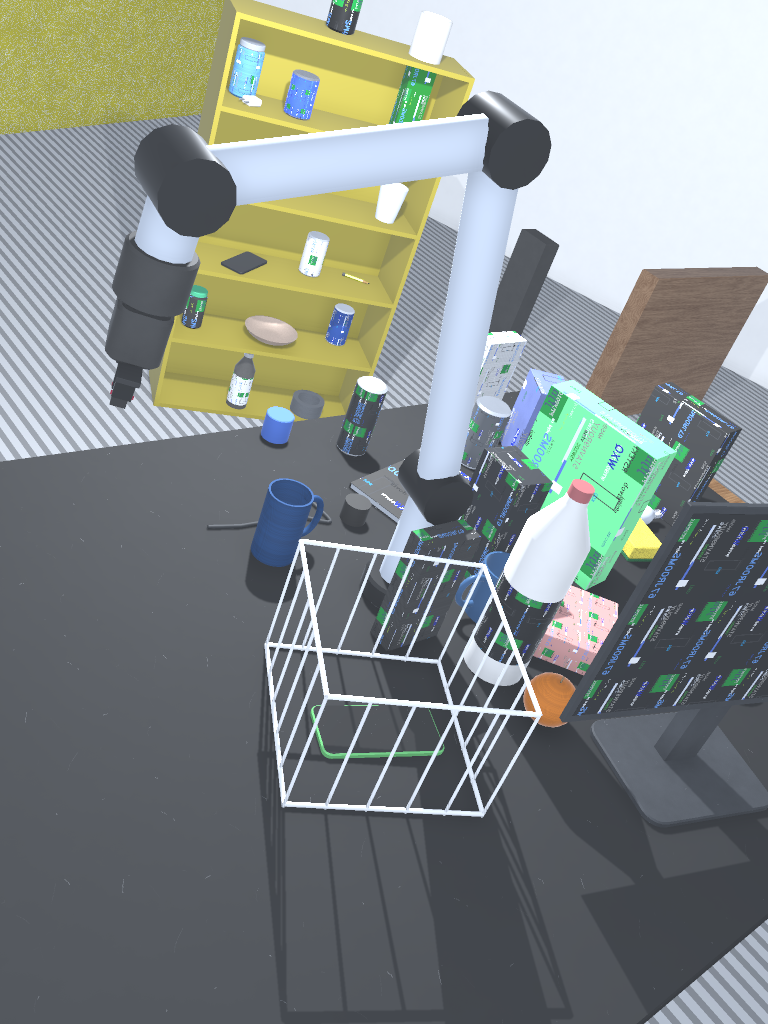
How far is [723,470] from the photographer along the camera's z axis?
13.144ft

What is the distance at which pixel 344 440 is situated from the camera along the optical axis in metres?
1.73

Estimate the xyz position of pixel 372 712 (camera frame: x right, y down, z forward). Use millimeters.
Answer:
(-14, 249, 1264)

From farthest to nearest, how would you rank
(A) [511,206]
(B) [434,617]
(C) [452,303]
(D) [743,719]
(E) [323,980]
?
(D) [743,719] > (B) [434,617] > (C) [452,303] > (A) [511,206] > (E) [323,980]

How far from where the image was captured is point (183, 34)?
515.0 cm

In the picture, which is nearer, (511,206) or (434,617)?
(511,206)

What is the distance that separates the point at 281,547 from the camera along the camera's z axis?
1427 millimetres

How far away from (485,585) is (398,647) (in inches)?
6.44

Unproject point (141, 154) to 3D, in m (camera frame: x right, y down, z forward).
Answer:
(-0.222, -0.328, 0.932)

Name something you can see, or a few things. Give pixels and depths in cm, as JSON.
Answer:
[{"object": "cylinder", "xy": [355, 510], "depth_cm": 156.6}, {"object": "mug", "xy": [284, 521], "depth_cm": 140.0}]

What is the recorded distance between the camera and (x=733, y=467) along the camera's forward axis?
4058mm

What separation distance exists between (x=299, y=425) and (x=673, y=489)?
2.292 feet

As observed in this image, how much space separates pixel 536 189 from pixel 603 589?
385.1 cm

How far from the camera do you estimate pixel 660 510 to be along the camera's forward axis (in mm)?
1907

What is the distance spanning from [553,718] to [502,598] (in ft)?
0.55

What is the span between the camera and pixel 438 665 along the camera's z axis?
1378 millimetres

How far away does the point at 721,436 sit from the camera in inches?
70.48
